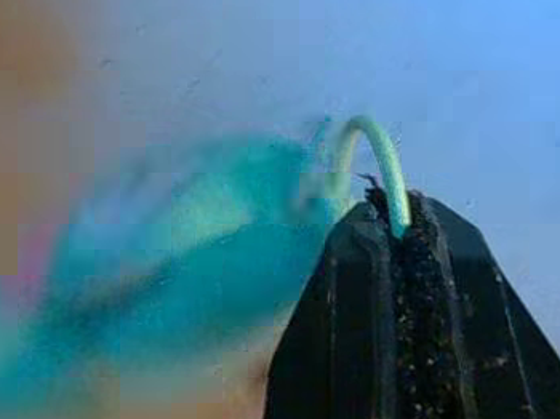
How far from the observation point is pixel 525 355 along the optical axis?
2.94 inches

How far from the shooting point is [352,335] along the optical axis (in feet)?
0.25

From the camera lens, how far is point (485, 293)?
0.08m

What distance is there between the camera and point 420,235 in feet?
0.30

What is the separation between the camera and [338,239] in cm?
9.3

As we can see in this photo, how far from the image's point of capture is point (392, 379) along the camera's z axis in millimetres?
72

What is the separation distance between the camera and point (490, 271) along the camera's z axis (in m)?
0.09

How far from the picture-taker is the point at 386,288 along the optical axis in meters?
0.08

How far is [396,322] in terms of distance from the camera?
78 mm
